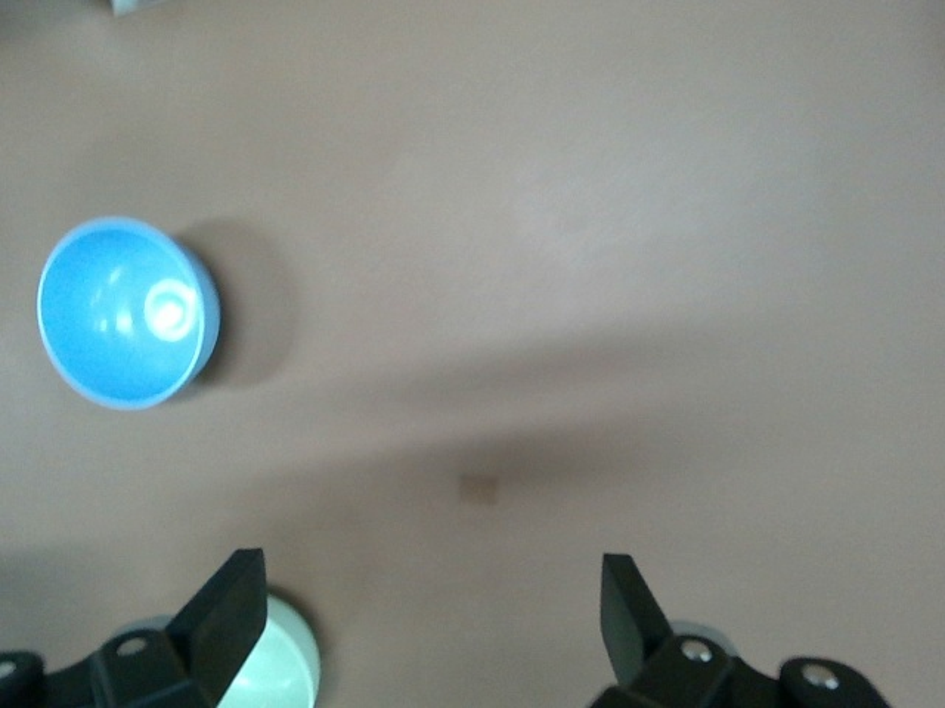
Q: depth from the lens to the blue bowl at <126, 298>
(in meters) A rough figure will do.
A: 0.44 meters
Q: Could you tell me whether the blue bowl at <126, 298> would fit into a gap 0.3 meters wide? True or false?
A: True
